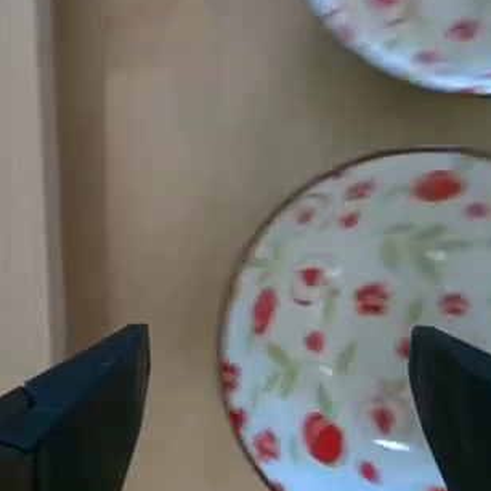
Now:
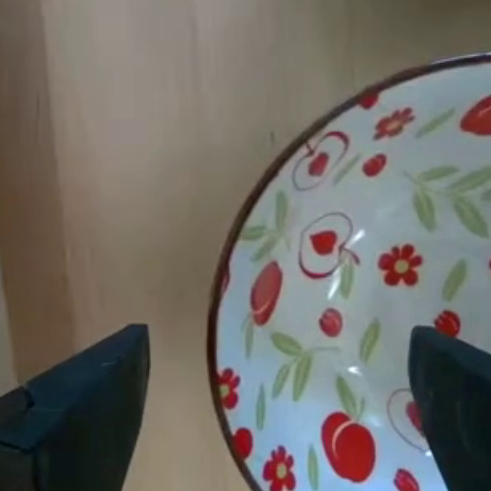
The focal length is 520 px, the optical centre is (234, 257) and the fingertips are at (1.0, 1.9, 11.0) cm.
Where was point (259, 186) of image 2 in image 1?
[261, 227]
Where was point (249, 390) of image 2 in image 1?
[247, 382]
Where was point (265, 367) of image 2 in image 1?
[260, 368]
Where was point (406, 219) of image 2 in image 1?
[375, 262]
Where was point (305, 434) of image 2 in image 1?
[289, 424]
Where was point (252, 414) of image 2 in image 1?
[248, 401]
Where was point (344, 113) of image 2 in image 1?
[324, 180]
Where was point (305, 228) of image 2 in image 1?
[296, 264]
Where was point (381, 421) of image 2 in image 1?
[350, 423]
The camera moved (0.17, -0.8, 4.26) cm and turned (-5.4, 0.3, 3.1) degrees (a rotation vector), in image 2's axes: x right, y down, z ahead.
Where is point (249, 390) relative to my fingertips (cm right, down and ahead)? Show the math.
Match in image 1: (247, 382)
Lens distortion: small
Without the rotation = (247, 382) rotated by (5.4, -0.3, -3.1) degrees = (249, 330)
Disparity in y = 330 - 390 = -60 px
Pixels from centre = 330 - 257 = 73 px
Depth = (focal length * move down - pixels from centre * move ahead) / disparity = (520 * (-0.8) - 73 * 4.26) / (-60) = (-416 - 310.98) / (-60) = -726.98 / (-60) = 12.1 cm
Right of the camera = (x - centre x) * depth / focal length = (249 - 234) * 12.1 / 520 = 0.3 cm
Down from the camera = (y - centre y) * depth / focal length = (390 - 257) * 12.1 / 520 = 3.1 cm
From the fingertips = (right, down, depth) - fingertips = (0.3, 3.1, 12.1) - (1.0, 1.9, 11.0) = (-0.7, 1.2, 1.1) cm
Between the fingers? maybe
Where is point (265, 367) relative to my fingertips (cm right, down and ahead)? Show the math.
Match in image 1: (260, 368)
Lens distortion: small
Without the rotation = (260, 368) rotated by (5.4, -0.3, -3.1) degrees = (261, 316)
Disparity in y = 316 - 367 = -51 px
Pixels from centre = 316 - 257 = 59 px
Depth = (focal length * move down - pixels from centre * move ahead) / disparity = (520 * (-0.8) - 59 * 4.26) / (-51) = (-416 - 251.34) / (-51) = -667.34 / (-51) = 13.1 cm
Right of the camera = (x - centre x) * depth / focal length = (265 - 234) * 13.1 / 520 = 0.8 cm
Down from the camera = (y - centre y) * depth / focal length = (367 - 257) * 13.1 / 520 = 2.8 cm
From the fingertips = (right, down, depth) - fingertips = (0.8, 2.8, 13.1) - (1.0, 1.9, 11.0) = (-0.2, 0.9, 2.1) cm
Between the fingers? no
